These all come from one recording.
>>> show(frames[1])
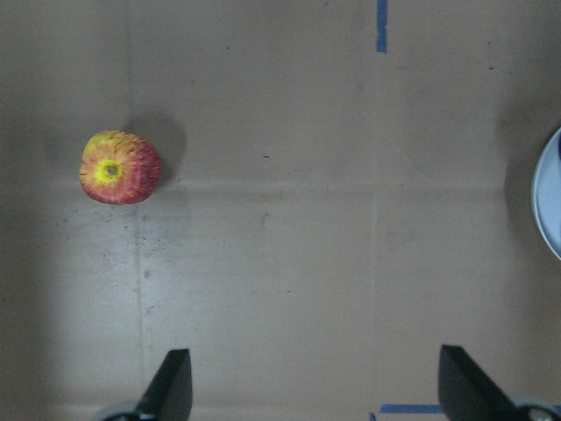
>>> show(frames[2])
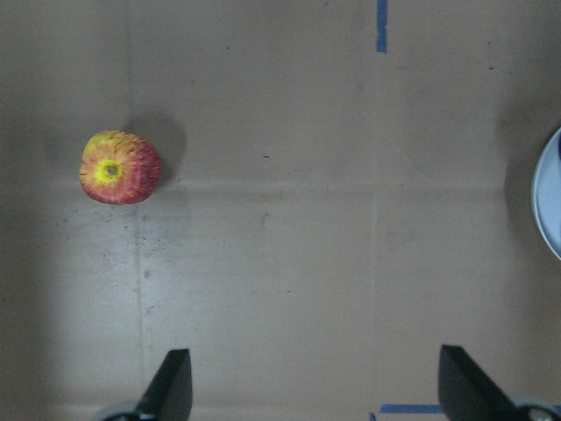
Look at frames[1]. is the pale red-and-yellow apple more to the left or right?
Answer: Left.
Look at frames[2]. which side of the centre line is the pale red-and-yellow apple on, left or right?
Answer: Left.
